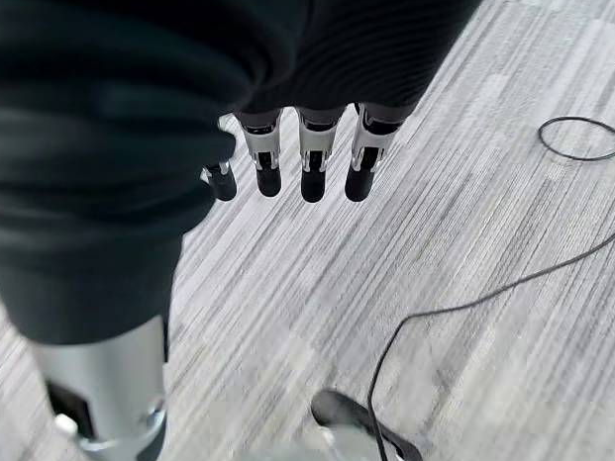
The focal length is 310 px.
Which of the spot at x=101, y=387 and the spot at x=340, y=408 is the camera farther from?
A. the spot at x=340, y=408
B. the spot at x=101, y=387
A. the spot at x=340, y=408

Is it the case that the spot at x=306, y=406 lies farther from the camera than the spot at x=336, y=232?
A. No
B. Yes
A. No

Is the spot at x=568, y=40 or the spot at x=505, y=201 the nearer one?
A. the spot at x=505, y=201
B. the spot at x=568, y=40
A. the spot at x=505, y=201

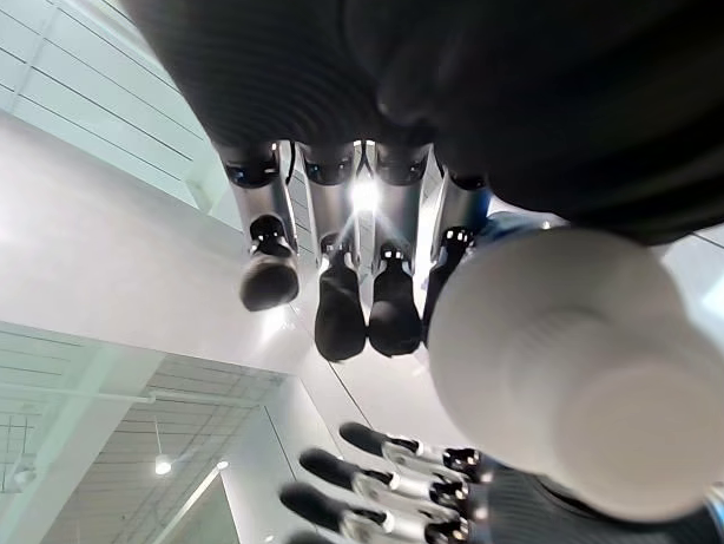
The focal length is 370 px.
Which of the spot at x=327, y=508 and the spot at x=241, y=110 is the camera farther from?
A. the spot at x=327, y=508
B. the spot at x=241, y=110
A. the spot at x=327, y=508

Is it the case that the spot at x=451, y=407 lies farther from the camera than the spot at x=709, y=203?
A. Yes
B. No
A. Yes

Is the spot at x=693, y=539 or the spot at x=224, y=74 the nearer one?
A. the spot at x=693, y=539
B. the spot at x=224, y=74
B. the spot at x=224, y=74

